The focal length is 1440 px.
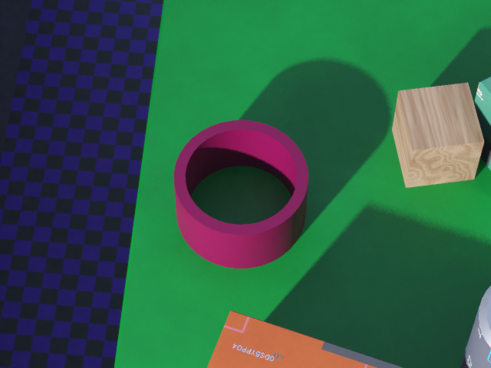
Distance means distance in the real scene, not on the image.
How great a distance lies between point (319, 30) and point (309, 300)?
232 mm

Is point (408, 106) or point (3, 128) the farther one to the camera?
point (3, 128)

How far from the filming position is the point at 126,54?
221.7 cm

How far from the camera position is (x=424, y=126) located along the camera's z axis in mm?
1000

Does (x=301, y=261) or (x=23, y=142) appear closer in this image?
(x=301, y=261)

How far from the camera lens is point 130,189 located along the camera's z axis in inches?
82.34

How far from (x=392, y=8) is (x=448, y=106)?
138 mm

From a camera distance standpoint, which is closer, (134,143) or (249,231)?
(249,231)

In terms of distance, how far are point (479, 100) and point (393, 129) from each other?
7.4 cm

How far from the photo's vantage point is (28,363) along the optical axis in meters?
1.949

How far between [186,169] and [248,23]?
0.174 m

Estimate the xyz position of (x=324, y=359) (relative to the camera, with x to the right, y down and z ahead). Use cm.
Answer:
(4.9, 10.7, 88.4)

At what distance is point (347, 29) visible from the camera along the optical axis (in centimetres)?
110.6

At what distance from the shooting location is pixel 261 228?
960 mm

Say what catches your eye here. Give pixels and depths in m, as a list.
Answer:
- cube [437,135]: 0.996 m

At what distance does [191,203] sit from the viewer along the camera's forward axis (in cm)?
97.0

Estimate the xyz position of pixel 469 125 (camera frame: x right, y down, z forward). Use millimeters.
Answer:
(155, -41, 1001)

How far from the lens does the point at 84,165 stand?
2112 mm
